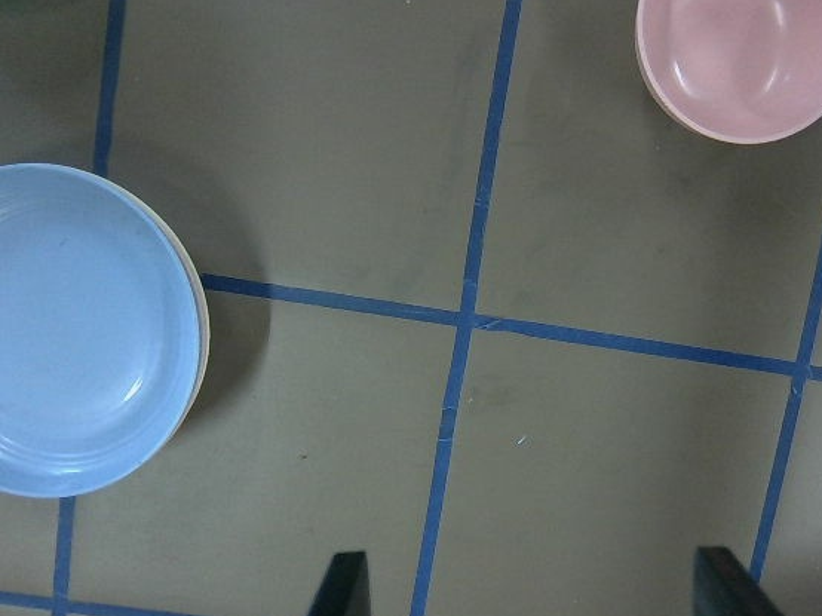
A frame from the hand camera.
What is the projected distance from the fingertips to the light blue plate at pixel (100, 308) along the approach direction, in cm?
About 28.6 centimetres
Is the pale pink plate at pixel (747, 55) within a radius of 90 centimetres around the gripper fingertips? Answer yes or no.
Yes
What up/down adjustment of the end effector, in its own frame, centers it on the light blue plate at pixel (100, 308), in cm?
4.3 centimetres up
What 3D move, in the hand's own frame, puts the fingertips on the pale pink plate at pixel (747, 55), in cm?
16.0 centimetres right, then 20.6 centimetres up, then 31.0 centimetres forward
